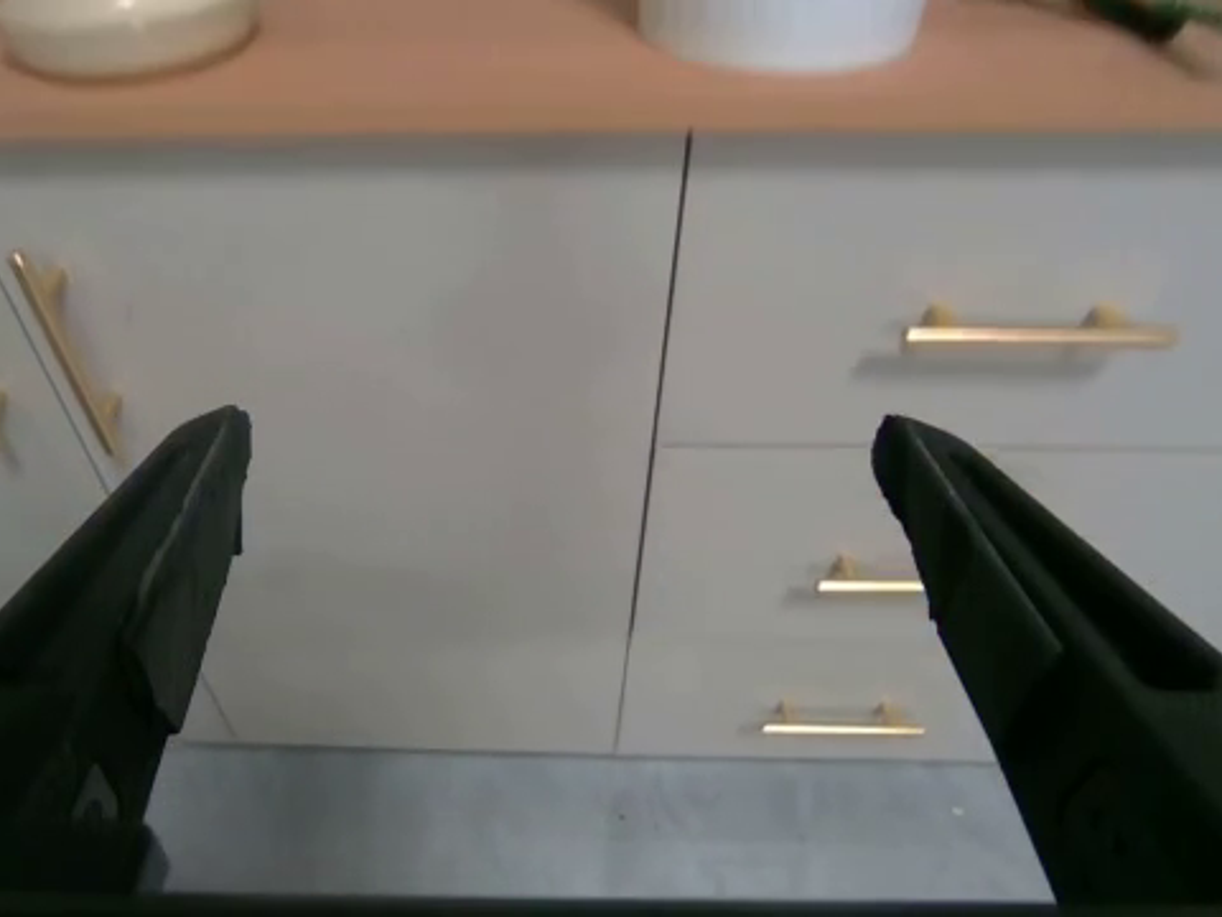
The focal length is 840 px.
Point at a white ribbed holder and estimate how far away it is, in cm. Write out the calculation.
Location: (709, 39)
Edges: (645, 35), (915, 35)
Size in pixels = 915 - 645 = 270 px
True size ≈ 13.0 cm
Depth = focal length × true size / size in pixels = 840 × 13.0 / 270 = 40.4 cm
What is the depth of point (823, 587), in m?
0.623
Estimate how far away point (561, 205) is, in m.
0.425
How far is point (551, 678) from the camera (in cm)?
75.5
